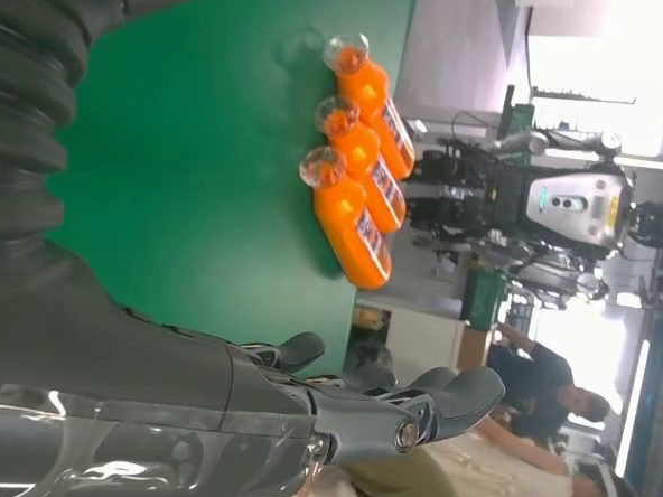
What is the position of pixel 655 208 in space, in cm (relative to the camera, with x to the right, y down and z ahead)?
(103.6, -12.8, 143.2)

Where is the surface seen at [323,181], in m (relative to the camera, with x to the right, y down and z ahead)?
(-0.008, -0.079, 0.579)

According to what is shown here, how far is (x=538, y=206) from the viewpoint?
145.6 cm

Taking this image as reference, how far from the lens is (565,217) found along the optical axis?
4.677 ft

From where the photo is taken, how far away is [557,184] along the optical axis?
1.434m

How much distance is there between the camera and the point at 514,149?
150.3cm

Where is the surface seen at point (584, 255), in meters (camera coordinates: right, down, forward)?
(0.814, 0.023, 1.471)

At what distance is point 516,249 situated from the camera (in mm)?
1524

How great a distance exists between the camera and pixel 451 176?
5.362 ft

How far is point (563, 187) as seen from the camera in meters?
1.425

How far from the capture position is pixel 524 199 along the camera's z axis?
147.5 centimetres

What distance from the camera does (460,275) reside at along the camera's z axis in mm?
1872

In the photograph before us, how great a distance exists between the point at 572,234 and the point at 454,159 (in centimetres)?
46.8
